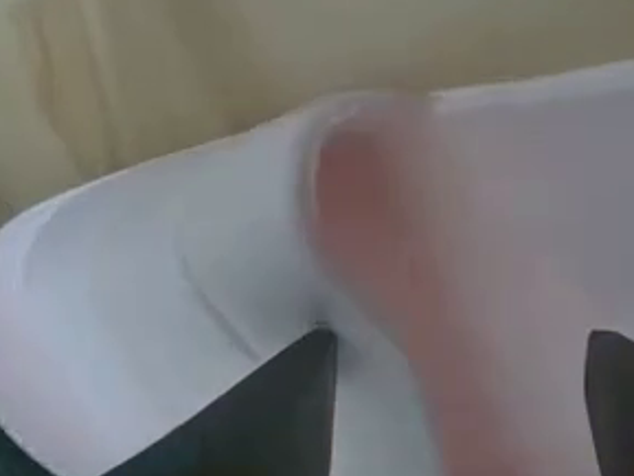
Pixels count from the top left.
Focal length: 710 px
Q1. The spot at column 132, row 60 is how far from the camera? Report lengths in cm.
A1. 16.7 cm or so.

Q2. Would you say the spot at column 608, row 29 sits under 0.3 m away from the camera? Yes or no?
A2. Yes

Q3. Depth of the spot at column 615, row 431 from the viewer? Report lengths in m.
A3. I'd say 0.089 m.

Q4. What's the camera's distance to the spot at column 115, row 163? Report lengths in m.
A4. Roughly 0.180 m.

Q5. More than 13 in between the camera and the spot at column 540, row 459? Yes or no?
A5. No

